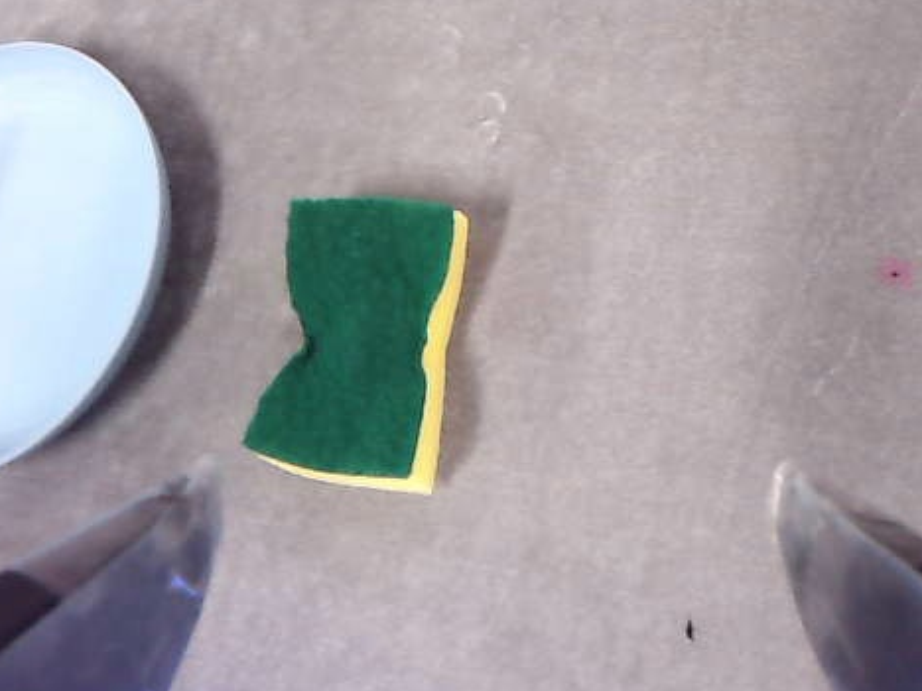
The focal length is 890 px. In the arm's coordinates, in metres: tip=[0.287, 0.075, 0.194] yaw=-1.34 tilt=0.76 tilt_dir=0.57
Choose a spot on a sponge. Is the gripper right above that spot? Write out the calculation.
Sponge: pixel (349, 414)
Where the gripper would land: (668, 590)
Error right in the image: about -0.103 m
Error up in the image: about 0.057 m
Image right, in the arm's axes = (cos(yaw), sin(yaw)) = (cos(-1.34), sin(-1.34)) = (0.229, -0.973)
Image up, in the arm's axes = (-sin(yaw), cos(yaw)) = (0.973, 0.229)
Move = error right * image right + error up * image up = -0.103 * (0.229, -0.973) + 0.057 * (0.973, 0.229) = (0.032, 0.113) m
New position = tip + move = (0.287, 0.075) + (0.032, 0.113) = (0.319, 0.188) m
Length of the move = sqrt(0.032^2 + 0.113^2) = 0.117 m
Lined up (within 0.02 m)? 0.117 >= 0.02, so no
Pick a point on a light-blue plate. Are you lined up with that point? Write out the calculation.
Light-blue plate: pixel (6, 286)
Where the gripper would land: (668, 590)
Error right in the image: about -0.289 m
Error up in the image: about 0.131 m
Image right, in the arm's axes = (cos(yaw), sin(yaw)) = (cos(-1.34), sin(-1.34)) = (0.229, -0.973)
Image up, in the arm's axes = (-sin(yaw), cos(yaw)) = (0.973, 0.229)
Move = error right * image right + error up * image up = -0.289 * (0.229, -0.973) + 0.131 * (0.973, 0.229) = (0.061, 0.311) m
New position = tip + move = (0.287, 0.075) + (0.061, 0.311) = (0.348, 0.386) m
Length of the move = sqrt(0.061^2 + 0.311^2) = 0.317 m
Lined up (within 0.02 m)? 0.317 >= 0.02, so no
